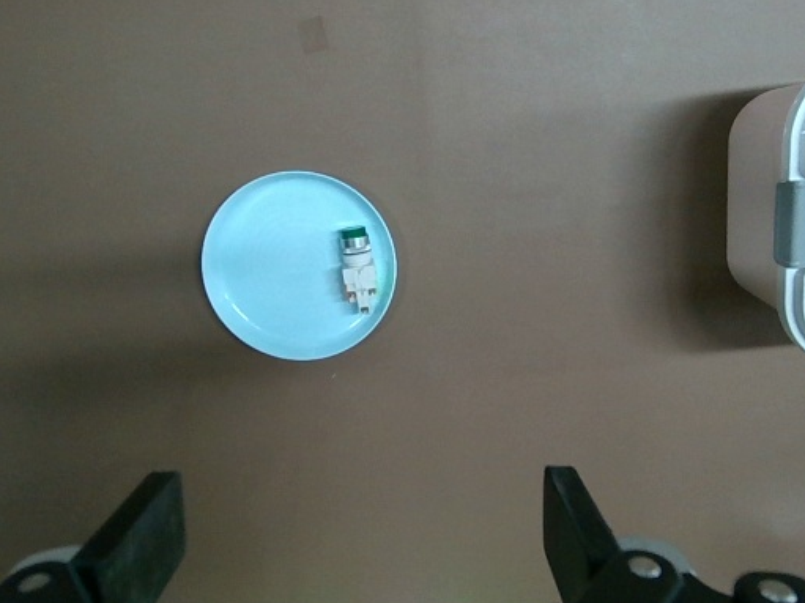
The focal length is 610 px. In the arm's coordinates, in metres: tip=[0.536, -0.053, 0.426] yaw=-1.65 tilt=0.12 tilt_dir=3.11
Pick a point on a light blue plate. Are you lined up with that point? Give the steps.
Light blue plate: pixel (271, 241)
Spot straight below the gripper: (391, 222)
Gap right in the image ≈ -0.116 m
Gap up in the image ≈ -0.017 m
Image right, in the arm's axes = (cos(yaw), sin(yaw)) = (cos(-1.65), sin(-1.65)) = (-0.079, -0.997)
Image up, in the arm's axes = (-sin(yaw), cos(yaw)) = (0.997, -0.079)
Move = gap right × image right + gap up × image up = -0.116 × (-0.079, -0.997) + (-0.017) × (0.997, -0.079) = (-0.008, 0.117) m
Goal = tip + move = (0.536, -0.053) + (-0.008, 0.117) = (0.528, 0.064) m
Length of the move = √((-0.008)² + 0.117²) = 0.117 m
Lined up (within 0.02 m)? 0.117 ≥ 0.02, so no
